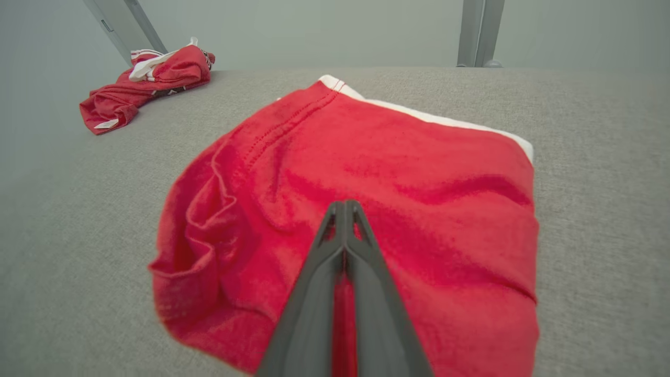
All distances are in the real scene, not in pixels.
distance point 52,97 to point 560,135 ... 37.5 in
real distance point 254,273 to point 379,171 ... 3.2 in
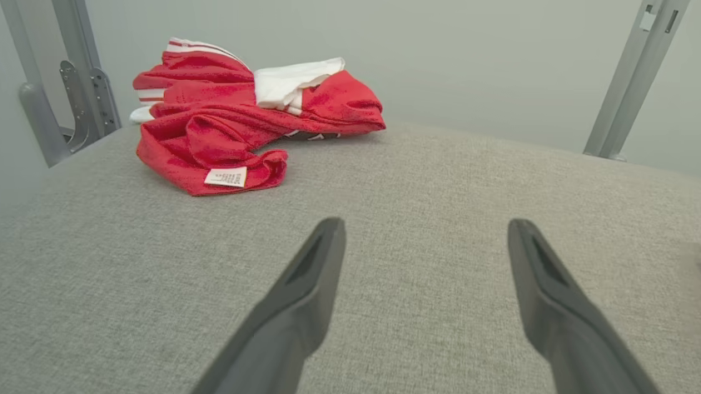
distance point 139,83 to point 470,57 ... 16.8 in
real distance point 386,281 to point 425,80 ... 18.2 in
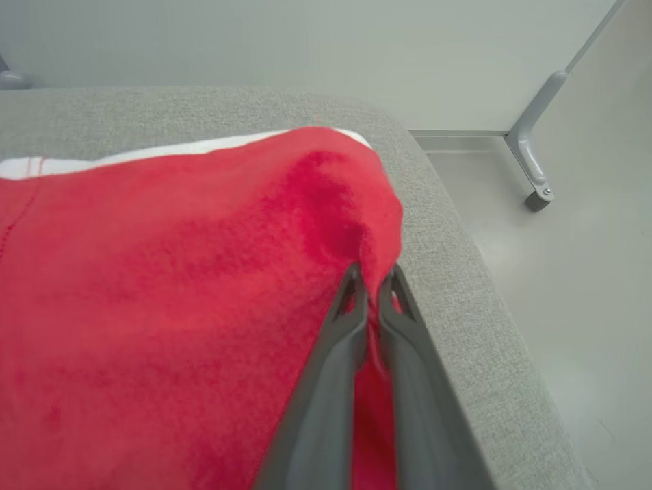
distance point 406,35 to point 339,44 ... 3.7 in
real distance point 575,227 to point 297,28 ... 25.3 in
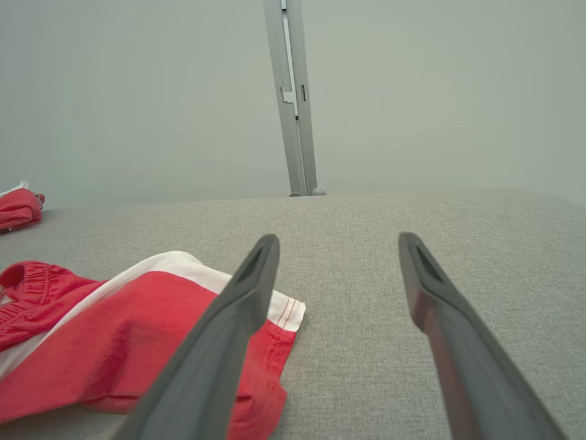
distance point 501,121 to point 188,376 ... 27.7 in
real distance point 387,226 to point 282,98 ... 14.7 in
